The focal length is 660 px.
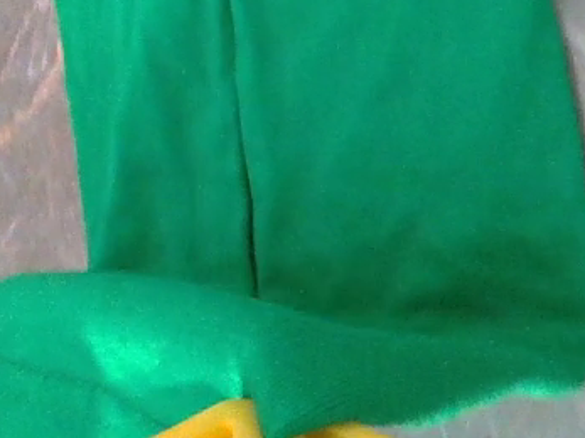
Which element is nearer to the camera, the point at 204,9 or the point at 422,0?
the point at 422,0

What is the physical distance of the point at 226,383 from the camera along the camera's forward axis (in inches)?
4.02

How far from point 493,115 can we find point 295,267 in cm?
8.5

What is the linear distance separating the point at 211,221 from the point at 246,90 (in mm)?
53

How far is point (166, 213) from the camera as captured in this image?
0.27 m

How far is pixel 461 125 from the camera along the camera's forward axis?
0.644ft

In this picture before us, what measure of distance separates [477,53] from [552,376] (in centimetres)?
9.2

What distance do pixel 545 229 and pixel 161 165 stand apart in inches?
5.78

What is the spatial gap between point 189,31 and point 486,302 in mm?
144

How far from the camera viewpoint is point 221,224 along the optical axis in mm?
252

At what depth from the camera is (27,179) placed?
355mm

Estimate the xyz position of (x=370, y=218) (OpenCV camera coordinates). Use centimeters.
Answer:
(2.5, 0.0, 21.6)

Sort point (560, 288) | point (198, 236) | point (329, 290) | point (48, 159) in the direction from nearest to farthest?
point (560, 288) < point (329, 290) < point (198, 236) < point (48, 159)

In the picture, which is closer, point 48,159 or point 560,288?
point 560,288

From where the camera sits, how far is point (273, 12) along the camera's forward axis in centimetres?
23.1

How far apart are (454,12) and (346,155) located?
0.06m

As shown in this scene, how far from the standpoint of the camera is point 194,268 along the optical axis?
260 millimetres

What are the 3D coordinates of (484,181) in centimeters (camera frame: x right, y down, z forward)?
(5.6, -1.1, 19.4)

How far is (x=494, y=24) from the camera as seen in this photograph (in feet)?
0.62

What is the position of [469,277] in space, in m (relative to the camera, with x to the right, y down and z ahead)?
(0.052, 0.017, 0.197)

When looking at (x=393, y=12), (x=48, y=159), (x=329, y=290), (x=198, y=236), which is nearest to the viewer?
(x=393, y=12)

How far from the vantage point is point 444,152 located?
0.20 m
